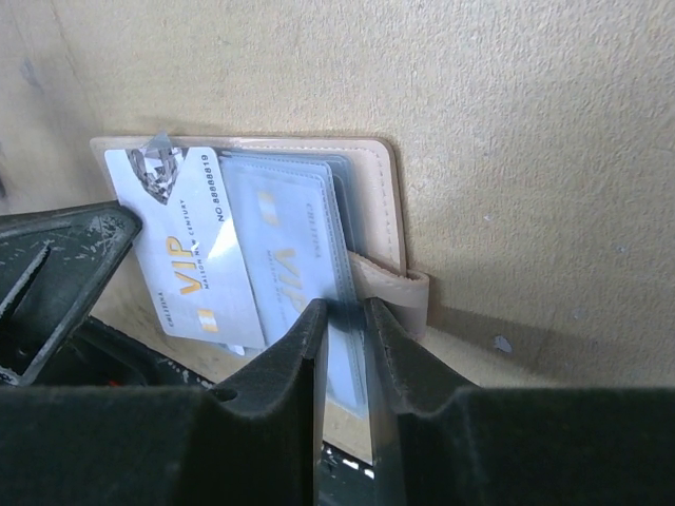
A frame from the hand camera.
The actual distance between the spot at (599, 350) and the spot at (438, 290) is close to 5 cm.
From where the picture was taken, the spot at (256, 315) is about 18 cm away.
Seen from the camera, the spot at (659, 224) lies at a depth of 9 cm.
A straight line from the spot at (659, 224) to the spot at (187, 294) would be 17 cm long.
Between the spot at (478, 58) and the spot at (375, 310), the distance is 7 cm.
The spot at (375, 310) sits 13 cm from the camera.
